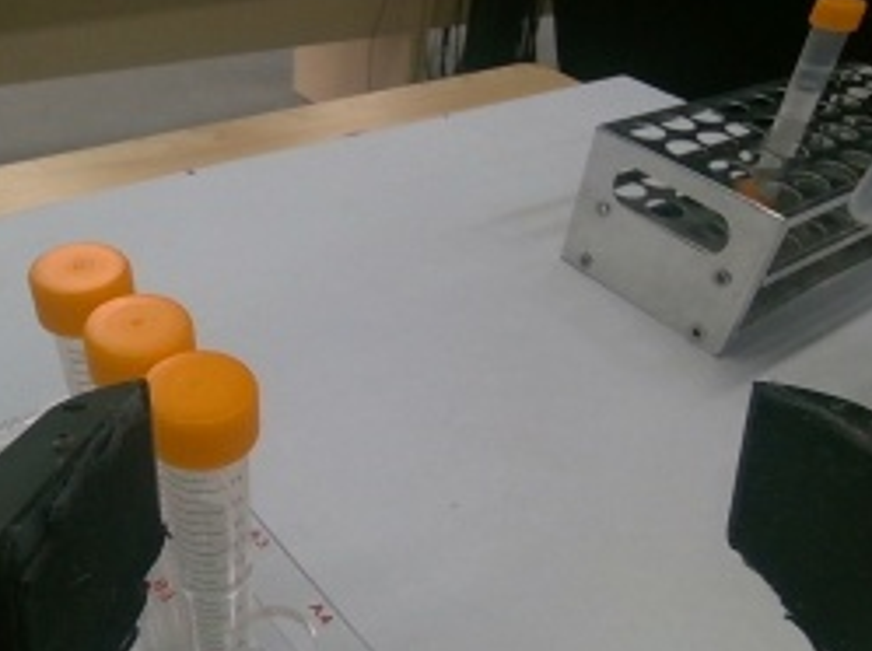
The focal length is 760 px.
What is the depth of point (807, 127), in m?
0.377
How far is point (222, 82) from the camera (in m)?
2.361
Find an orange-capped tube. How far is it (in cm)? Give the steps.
Location: (138, 327)
Endpoints: (87, 349), (192, 322)
Span in pixels = √((192 − 87)² + (349 − 322)²) = 108 px
Physical span ≈ 2.0 cm
Distance from the camera = focal length × physical span / span in pixels = 760 × 2.0 / 108 = 14.1 cm
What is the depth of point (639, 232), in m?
0.364
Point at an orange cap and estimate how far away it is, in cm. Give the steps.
Location: (204, 390)
Endpoints: (203, 351), (203, 467)
Span in pixels = 467 − 351 = 116 px
Physical span ≈ 2.1 cm
Distance from the camera = focal length × physical span / span in pixels = 760 × 2.1 / 116 = 13.8 cm
